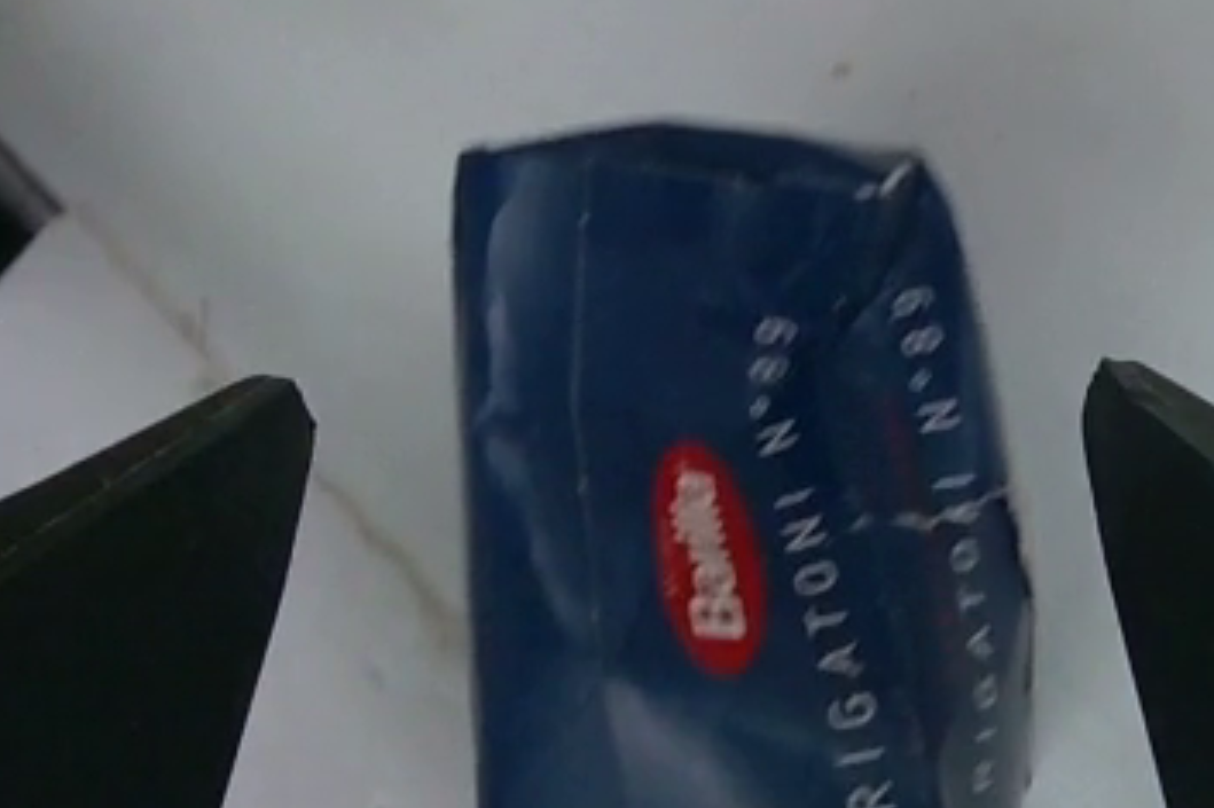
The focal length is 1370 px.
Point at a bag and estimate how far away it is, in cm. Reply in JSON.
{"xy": [744, 555], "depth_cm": 21.1}
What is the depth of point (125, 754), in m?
0.105
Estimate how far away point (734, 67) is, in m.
0.440
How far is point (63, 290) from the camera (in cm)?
47.1
